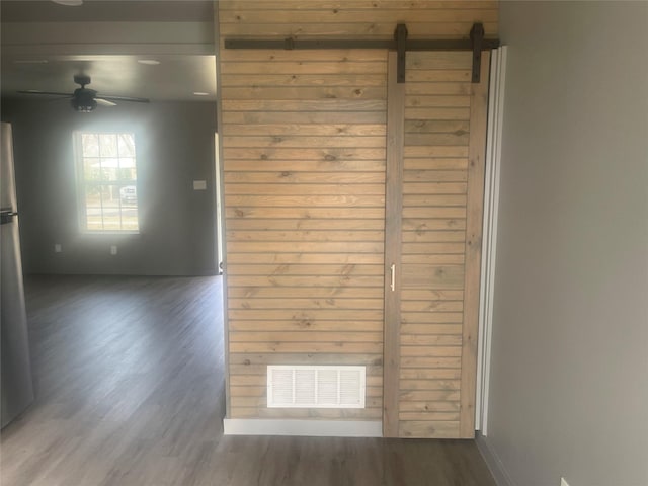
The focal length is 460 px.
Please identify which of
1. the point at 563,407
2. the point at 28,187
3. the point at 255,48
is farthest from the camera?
the point at 28,187

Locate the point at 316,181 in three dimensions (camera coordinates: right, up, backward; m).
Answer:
(-0.04, 0.32, -2.45)

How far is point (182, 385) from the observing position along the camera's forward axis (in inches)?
129

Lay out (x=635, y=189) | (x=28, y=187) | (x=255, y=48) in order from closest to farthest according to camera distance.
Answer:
(x=635, y=189), (x=255, y=48), (x=28, y=187)

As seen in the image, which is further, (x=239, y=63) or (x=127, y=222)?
(x=127, y=222)

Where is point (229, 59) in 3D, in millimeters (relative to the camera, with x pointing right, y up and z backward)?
(-486, 944, -2371)

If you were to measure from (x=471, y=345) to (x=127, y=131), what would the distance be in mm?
5811

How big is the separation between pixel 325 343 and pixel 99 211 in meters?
5.49

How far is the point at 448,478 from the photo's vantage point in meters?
2.26

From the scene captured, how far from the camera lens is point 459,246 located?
2439 mm

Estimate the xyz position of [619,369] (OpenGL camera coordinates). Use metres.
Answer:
(0.81, -0.35, -1.27)

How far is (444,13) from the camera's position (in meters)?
2.31

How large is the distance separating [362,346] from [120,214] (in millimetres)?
5404

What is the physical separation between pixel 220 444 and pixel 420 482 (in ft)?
3.56

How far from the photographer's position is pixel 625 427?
4.07 ft

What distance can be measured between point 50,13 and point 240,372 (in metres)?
2.45

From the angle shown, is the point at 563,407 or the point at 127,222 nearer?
the point at 563,407

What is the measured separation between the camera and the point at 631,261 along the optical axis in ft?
4.01

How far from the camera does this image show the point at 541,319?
1.79 metres

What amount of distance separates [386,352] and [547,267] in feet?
3.47

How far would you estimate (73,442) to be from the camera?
254 centimetres

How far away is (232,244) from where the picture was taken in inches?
98.5
